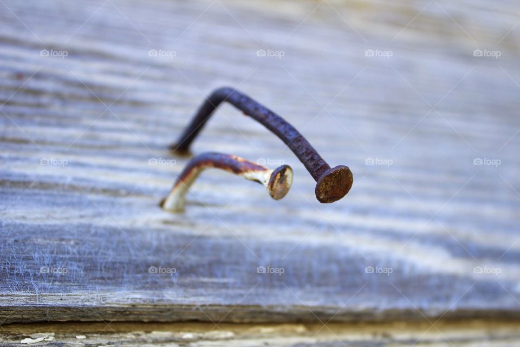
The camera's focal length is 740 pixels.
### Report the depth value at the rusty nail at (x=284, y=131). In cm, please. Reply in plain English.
Its depth is about 14.6 centimetres.

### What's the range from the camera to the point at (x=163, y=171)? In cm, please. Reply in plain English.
The camera is 18.4 centimetres from the point at (x=163, y=171).

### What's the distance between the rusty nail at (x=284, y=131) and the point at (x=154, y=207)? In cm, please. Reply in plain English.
About 4.0 centimetres apart.

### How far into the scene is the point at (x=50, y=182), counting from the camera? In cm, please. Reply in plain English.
Approximately 16.3 centimetres.

